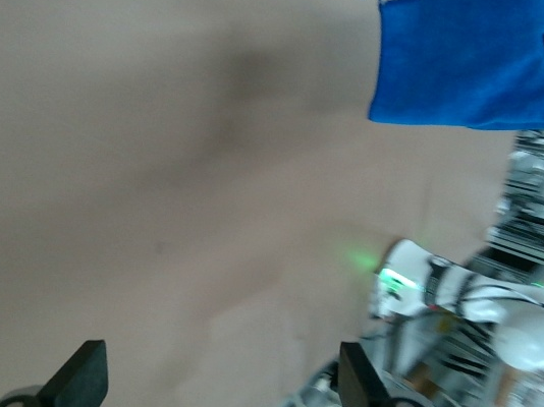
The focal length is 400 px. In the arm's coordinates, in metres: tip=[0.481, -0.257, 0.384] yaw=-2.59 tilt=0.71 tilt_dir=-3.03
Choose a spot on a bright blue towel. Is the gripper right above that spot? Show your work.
Bright blue towel: at (465, 62)
Going straight down, the gripper lands at: (29, 177)
Gap right in the image ~ 0.366 m
Gap up in the image ~ 0.115 m
Image right, in the arm's axes = (cos(yaw), sin(yaw)) = (cos(-2.59), sin(-2.59)) = (-0.852, -0.524)
Image up, in the arm's axes = (-sin(yaw), cos(yaw)) = (0.524, -0.852)
Move = gap right * image right + gap up * image up = 0.366 * (-0.852, -0.524) + 0.115 * (0.524, -0.852) = (-0.252, -0.290) m
Goal = tip + move = (0.481, -0.257) + (-0.252, -0.290) = (0.229, -0.547) m
Distance to move = sqrt((-0.252)**2 + (-0.290)**2) = 0.384 m
Lined up (within 0.02 m)? 0.384 >= 0.02, so no
